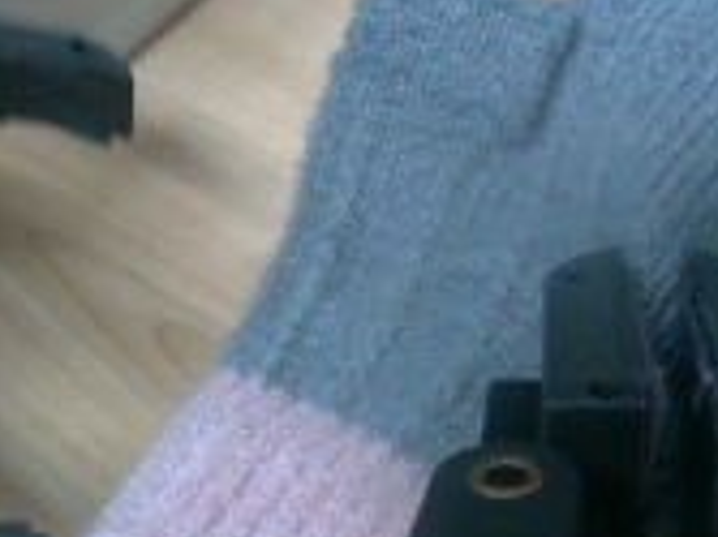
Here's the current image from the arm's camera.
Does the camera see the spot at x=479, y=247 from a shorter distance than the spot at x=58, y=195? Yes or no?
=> yes
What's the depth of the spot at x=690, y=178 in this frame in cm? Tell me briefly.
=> About 10.7 cm from the camera.
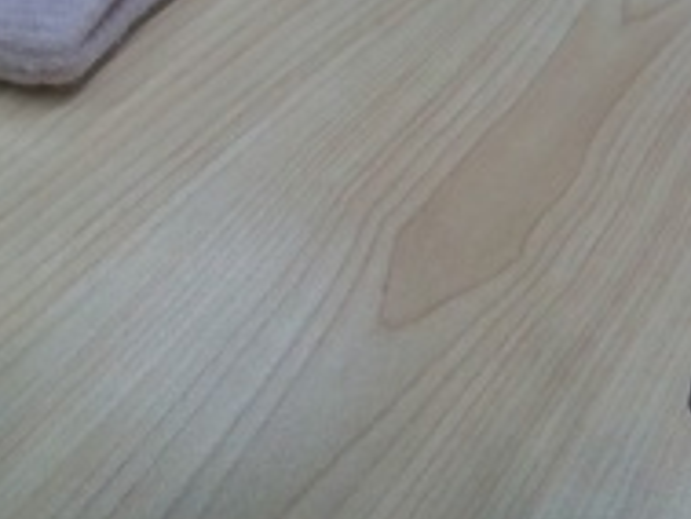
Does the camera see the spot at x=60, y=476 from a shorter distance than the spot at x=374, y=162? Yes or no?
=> yes
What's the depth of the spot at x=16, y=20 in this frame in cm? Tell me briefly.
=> About 18.5 cm from the camera.
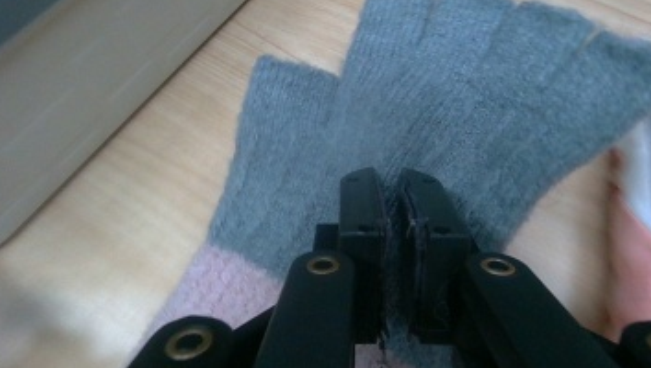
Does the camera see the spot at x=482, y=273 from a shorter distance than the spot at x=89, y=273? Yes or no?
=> yes
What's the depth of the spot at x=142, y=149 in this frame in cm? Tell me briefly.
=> About 21.4 cm from the camera.
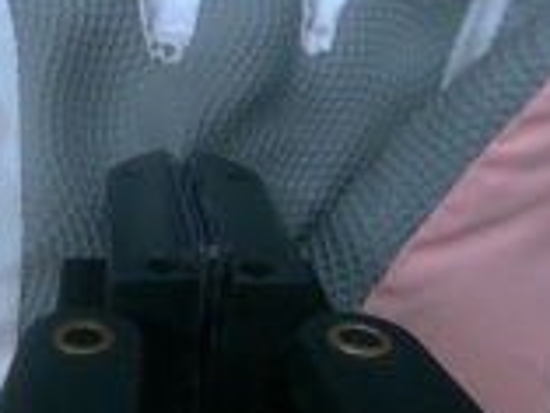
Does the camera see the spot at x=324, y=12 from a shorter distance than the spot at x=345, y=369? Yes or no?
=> no
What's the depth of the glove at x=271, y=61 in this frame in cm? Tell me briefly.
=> About 12.3 cm from the camera.
